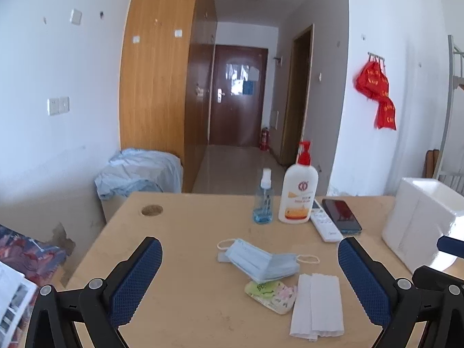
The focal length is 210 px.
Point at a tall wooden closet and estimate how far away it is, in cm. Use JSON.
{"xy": [166, 73], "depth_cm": 140.0}
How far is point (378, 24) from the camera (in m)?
1.257
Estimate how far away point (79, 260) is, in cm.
92.3
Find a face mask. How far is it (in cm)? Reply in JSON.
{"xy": [262, 260], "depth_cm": 30.0}
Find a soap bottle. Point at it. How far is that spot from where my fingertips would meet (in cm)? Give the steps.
Where the fingertips would meet: at (249, 232), depth ~ 13.1 cm
Soap bottle: at (298, 194), depth ~ 45.9 cm
Forward = object depth - fingertip depth = 45.9 - 13.1 = 32.8 cm
Right of the fingertips ~ 11.0 cm
Down from the fingertips ~ 0.3 cm
Total distance = sqrt(forward**2 + right**2 + down**2) = sqrt(32.8**2 + 11.0**2 + 0.3**2) = 34.6 cm
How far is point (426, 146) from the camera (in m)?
1.781
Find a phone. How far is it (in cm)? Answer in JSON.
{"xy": [341, 216], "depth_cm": 51.0}
